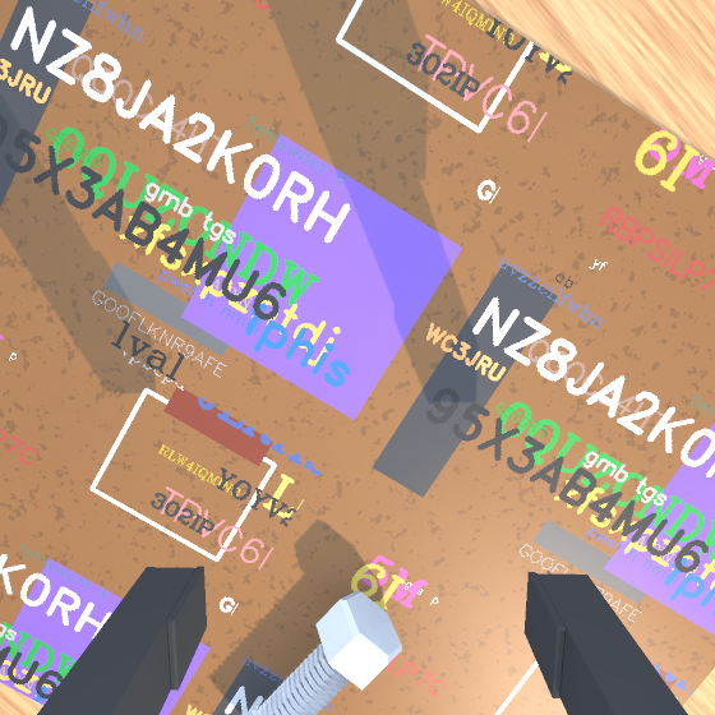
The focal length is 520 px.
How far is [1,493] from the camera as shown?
0.622 ft

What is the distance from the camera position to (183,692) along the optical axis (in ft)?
0.658

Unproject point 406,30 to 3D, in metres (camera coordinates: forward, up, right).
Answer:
(0.160, 0.101, 0.015)

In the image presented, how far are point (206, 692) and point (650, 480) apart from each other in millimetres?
183

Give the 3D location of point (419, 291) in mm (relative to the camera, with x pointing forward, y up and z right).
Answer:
(173, 22, 21)

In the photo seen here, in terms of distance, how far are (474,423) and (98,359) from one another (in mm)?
132

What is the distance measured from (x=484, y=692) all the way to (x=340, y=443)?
0.112 metres

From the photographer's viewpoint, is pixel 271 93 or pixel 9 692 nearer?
pixel 271 93

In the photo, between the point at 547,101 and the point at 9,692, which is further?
the point at 9,692

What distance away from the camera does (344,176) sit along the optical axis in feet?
0.551

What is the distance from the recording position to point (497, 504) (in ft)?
0.604

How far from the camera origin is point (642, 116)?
0.162 metres

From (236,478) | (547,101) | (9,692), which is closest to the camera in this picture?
(547,101)

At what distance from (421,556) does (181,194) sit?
150mm

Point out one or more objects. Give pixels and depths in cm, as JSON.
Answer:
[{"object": "bolt", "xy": [347, 654], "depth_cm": 16.8}]

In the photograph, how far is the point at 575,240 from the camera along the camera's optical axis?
0.554 ft

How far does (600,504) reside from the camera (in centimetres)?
18.3

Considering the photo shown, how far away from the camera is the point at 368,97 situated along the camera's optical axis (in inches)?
6.45
